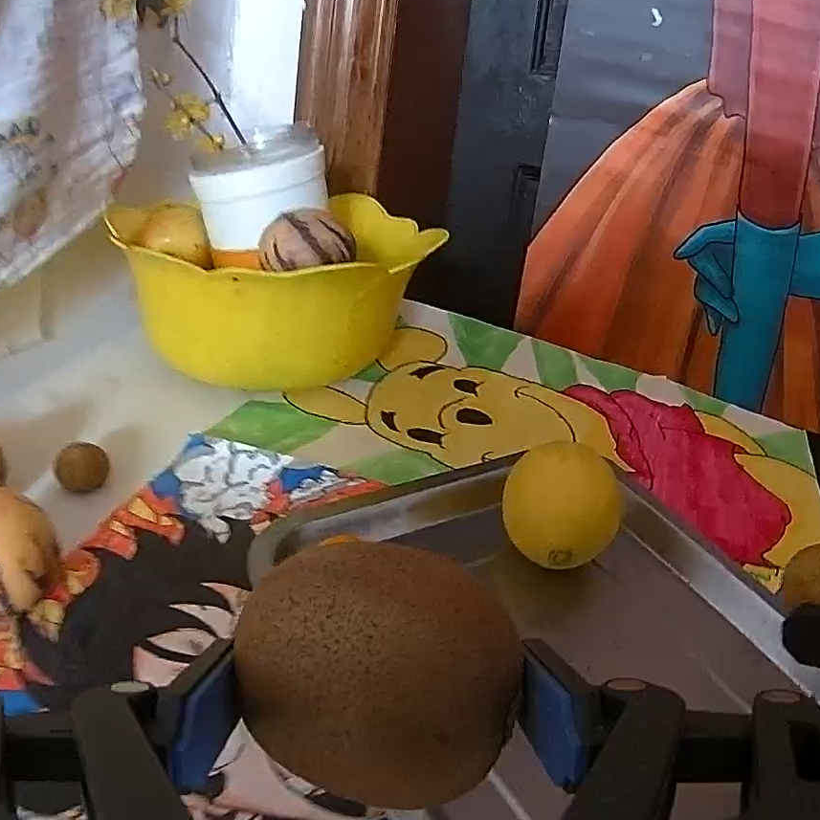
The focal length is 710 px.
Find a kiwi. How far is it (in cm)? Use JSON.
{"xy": [379, 665], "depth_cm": 12.4}
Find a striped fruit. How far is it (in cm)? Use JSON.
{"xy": [299, 238], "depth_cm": 35.8}
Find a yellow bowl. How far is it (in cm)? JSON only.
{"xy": [230, 328], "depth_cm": 39.5}
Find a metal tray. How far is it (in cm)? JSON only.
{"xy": [660, 609], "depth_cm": 30.5}
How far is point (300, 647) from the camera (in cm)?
12.7
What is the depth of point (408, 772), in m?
0.124
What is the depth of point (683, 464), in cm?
43.5
